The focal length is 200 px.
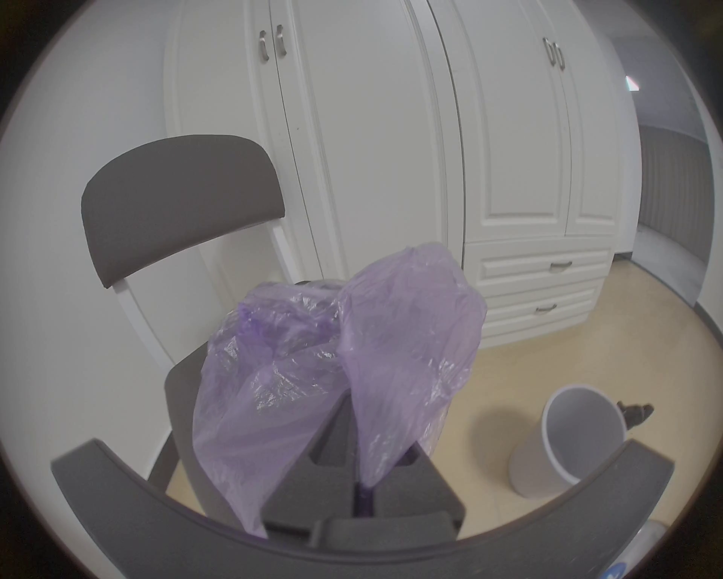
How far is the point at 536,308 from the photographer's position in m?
0.581

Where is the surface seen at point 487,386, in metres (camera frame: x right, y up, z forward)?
(0.429, -0.327, 0.551)

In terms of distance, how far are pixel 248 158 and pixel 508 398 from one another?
0.957 metres

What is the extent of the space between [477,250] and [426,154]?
0.943 ft

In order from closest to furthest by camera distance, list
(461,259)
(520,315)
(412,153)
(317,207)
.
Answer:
(412,153)
(317,207)
(461,259)
(520,315)

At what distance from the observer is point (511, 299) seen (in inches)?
22.32

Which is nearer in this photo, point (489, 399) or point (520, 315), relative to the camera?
point (489, 399)

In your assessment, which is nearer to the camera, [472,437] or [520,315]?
[472,437]

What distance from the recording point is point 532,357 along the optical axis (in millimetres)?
585

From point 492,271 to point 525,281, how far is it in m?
0.152

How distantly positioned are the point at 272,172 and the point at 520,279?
76.2 centimetres

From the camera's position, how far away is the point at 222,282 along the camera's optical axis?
57.0 centimetres

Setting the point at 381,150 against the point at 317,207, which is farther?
the point at 317,207

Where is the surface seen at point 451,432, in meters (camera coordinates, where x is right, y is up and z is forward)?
(0.260, -0.411, 0.455)

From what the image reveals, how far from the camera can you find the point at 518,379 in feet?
1.752

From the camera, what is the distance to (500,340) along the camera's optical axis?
0.666 metres

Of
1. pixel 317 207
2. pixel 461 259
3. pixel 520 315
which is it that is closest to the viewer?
pixel 317 207

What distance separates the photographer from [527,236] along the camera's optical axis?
1.501ft

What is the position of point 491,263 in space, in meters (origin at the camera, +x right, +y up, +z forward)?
(0.379, 0.079, 0.506)

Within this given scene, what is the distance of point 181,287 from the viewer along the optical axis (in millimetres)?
613

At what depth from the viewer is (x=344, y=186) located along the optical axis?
0.431 m

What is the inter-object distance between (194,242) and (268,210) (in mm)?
165

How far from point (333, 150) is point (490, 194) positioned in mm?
406
